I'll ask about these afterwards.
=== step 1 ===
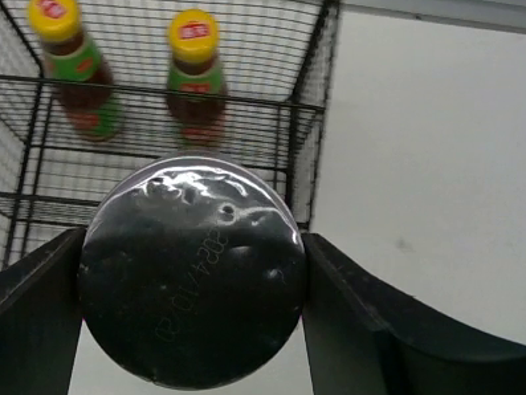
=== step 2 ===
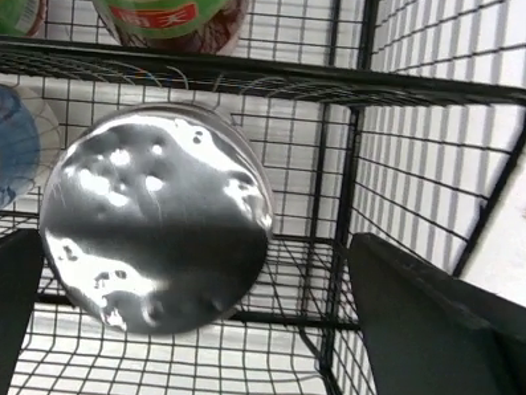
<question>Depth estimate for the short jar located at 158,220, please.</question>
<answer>approximately 121 mm</answer>
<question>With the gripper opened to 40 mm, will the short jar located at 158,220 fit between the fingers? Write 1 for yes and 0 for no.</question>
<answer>0</answer>
